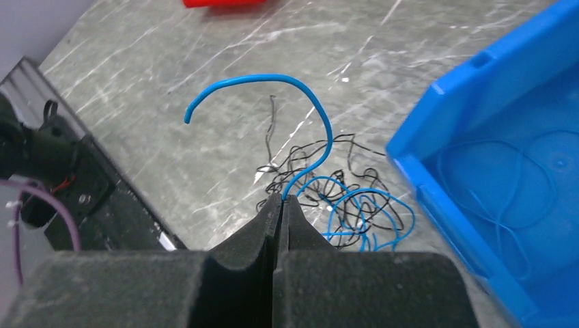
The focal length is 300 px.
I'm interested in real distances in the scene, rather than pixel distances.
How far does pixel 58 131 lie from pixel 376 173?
1.539 feet

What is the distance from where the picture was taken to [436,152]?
267 mm

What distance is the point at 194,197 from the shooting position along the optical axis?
344 millimetres

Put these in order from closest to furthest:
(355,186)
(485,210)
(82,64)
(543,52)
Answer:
(543,52)
(485,210)
(355,186)
(82,64)

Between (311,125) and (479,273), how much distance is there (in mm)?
201

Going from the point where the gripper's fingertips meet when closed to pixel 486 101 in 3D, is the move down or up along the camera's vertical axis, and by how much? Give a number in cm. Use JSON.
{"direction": "up", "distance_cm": 6.5}

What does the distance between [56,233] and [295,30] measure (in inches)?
16.17

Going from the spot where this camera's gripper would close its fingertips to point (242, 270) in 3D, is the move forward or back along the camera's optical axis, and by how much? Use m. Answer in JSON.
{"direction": "back", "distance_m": 0.108}

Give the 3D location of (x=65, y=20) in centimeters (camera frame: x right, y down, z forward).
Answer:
(-44.2, -27.4, 56.3)

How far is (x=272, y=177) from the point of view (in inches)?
12.61

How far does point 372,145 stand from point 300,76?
0.12 metres

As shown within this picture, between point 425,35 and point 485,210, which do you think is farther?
point 425,35

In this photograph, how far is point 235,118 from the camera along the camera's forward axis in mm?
360

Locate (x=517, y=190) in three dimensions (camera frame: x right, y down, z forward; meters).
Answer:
(0.184, 0.023, 0.242)

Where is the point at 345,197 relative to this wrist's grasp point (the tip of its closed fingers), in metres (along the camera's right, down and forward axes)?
(0.054, 0.014, 0.136)

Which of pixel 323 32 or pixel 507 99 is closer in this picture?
pixel 507 99

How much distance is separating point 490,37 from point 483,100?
4.70 inches

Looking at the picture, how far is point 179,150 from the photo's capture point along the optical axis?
37.2cm

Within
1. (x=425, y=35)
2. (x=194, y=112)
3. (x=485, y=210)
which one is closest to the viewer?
(x=485, y=210)

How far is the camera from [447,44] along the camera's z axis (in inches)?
11.91

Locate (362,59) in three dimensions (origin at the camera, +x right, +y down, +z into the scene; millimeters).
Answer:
(75, -114, 328)

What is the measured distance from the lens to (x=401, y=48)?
1.041 feet

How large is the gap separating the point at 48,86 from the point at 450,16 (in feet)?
2.04

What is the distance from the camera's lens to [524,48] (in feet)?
0.57

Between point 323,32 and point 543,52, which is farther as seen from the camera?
point 323,32

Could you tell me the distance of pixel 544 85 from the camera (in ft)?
0.85

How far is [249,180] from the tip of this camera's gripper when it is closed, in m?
0.18
